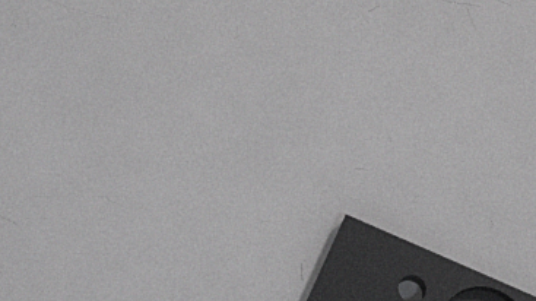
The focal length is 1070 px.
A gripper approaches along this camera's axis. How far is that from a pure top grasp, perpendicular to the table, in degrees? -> 22°
